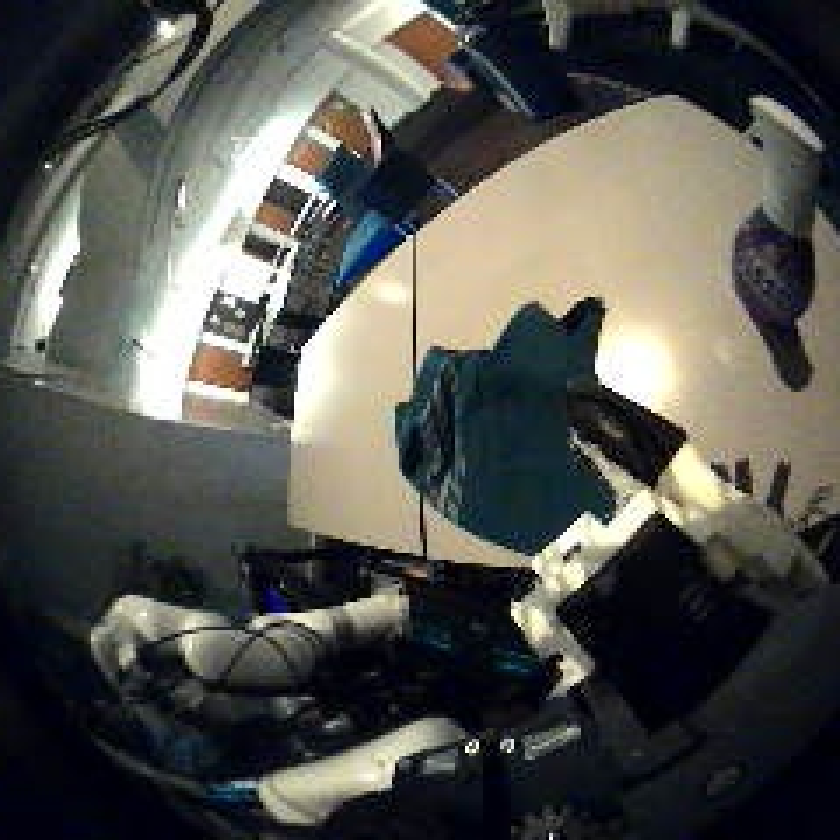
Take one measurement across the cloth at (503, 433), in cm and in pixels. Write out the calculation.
Actual size: about 27.8 cm
Endpoints: (498, 342), (510, 549)
Size in the image = sqrt((510 - 498)^2 + (549 - 342)^2) = 207 px
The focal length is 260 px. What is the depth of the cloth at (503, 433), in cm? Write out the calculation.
Distance from the camera = focal length * actual size / size in the image = 260 * 27.8 / 207 = 34.9 cm
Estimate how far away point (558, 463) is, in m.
0.31
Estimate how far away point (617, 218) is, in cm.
31.6
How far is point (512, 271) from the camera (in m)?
0.45
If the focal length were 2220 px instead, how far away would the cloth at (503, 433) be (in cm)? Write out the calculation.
Distance from the camera = focal length * actual size / size in the image = 2220 * 27.8 / 207 = 298.1 cm
